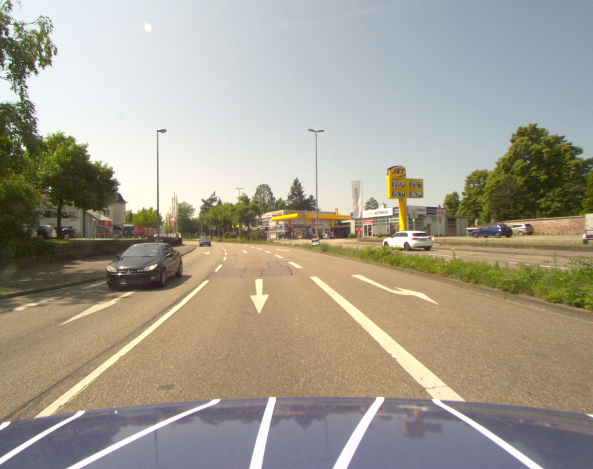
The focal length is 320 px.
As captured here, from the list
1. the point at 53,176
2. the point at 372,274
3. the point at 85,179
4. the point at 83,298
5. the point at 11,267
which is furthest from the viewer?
the point at 85,179

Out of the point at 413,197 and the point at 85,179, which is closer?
the point at 85,179

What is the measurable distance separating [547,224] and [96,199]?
50749 millimetres

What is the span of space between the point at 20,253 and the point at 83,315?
11.5 metres

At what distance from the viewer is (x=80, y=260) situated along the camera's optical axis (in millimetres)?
19341

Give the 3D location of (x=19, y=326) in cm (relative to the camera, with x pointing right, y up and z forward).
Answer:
(-560, -184, 598)

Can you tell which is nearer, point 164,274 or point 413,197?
point 164,274

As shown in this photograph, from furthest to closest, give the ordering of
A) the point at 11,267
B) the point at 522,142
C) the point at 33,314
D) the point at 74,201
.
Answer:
1. the point at 522,142
2. the point at 74,201
3. the point at 11,267
4. the point at 33,314

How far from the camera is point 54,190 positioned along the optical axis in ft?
65.8

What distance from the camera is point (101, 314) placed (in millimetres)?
6764

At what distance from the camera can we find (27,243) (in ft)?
49.5

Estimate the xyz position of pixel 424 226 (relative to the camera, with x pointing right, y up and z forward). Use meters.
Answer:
(19.14, 1.11, 49.94)

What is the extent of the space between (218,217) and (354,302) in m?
67.6

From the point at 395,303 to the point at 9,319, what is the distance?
8.59 metres

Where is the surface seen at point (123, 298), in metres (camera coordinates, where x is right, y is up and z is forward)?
(-4.90, -1.80, 8.58)

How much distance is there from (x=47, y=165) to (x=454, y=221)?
69448 mm

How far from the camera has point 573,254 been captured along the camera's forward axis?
17.6m

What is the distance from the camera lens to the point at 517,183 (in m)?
51.6

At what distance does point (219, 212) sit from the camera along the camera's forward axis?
72.3 metres

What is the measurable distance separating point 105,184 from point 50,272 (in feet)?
33.4

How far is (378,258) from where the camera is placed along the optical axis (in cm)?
1469

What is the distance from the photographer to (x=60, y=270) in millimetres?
14480

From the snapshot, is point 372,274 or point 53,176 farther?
point 53,176
